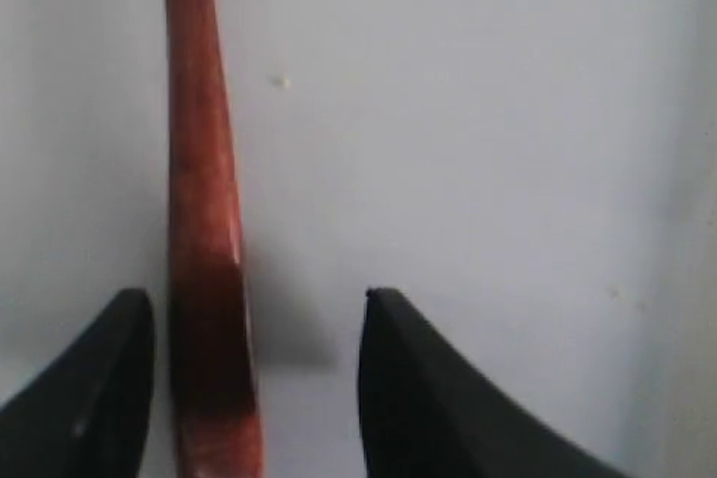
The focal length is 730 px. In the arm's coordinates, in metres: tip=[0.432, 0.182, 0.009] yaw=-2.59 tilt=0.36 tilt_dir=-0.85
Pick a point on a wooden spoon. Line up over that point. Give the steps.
Wooden spoon: at (218, 444)
Where the gripper would land: (264, 320)
Gap right in the image ≈ -0.008 m
Gap up in the image ≈ -0.020 m
Image right, in the arm's axes = (cos(yaw), sin(yaw)) = (cos(-2.59), sin(-2.59)) = (-0.852, -0.524)
Image up, in the arm's axes = (-sin(yaw), cos(yaw)) = (0.524, -0.852)
Move = gap right × image right + gap up × image up = -0.008 × (-0.852, -0.524) + (-0.020) × (0.524, -0.852) = (-0.004, 0.021) m
Target = tip + move = (0.432, 0.182) + (-0.004, 0.021) = (0.428, 0.203) m
Distance to move = √((-0.004)² + 0.021²) = 0.021 m
Lined up before moving (within 0.02 m)? 0.021 ≥ 0.02, so no
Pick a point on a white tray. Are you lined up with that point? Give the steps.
White tray: at (493, 8)
Where the gripper would land: (264, 320)
Gap right in the image ≈ 0.041 m
Gap up in the image ≈ 0.058 m
Image right, in the arm's axes = (cos(yaw), sin(yaw)) = (cos(-2.59), sin(-2.59)) = (-0.852, -0.524)
Image up, in the arm's axes = (-sin(yaw), cos(yaw)) = (0.524, -0.852)
Move = gap right × image right + gap up × image up = 0.041 × (-0.852, -0.524) + 0.058 × (0.524, -0.852) = (-0.005, -0.071) m
Target = tip + move = (0.432, 0.182) + (-0.005, -0.071) = (0.427, 0.111) m
Distance to move = √((-0.005)² + (-0.071)²) = 0.071 m
Lined up (within 0.02 m)? 0.071 ≥ 0.02, so no
